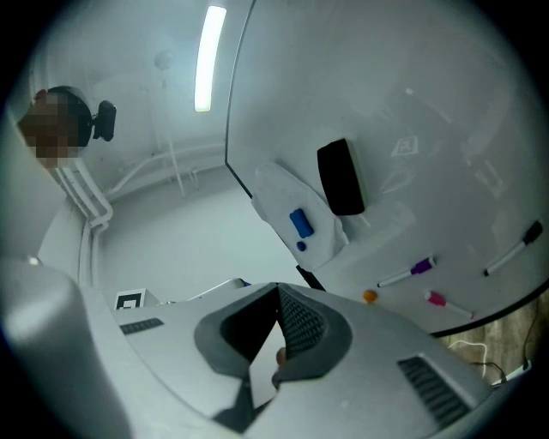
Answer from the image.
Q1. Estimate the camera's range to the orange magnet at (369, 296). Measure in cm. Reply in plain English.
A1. In this image, the depth of the orange magnet at (369, 296) is roughly 22 centimetres.

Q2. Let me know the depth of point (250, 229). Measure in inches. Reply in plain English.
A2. The depth of point (250, 229) is 73 inches.

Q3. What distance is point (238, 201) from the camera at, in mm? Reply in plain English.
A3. Relative to the camera, point (238, 201) sits at a depth of 2060 millimetres.

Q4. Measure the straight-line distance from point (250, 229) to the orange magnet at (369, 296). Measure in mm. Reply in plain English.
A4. Taking depth into account, point (250, 229) and the orange magnet at (369, 296) are 1742 millimetres apart.

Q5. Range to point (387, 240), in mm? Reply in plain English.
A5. The estimated depth of point (387, 240) from the camera is 170 millimetres.

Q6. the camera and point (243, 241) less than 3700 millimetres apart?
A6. Yes

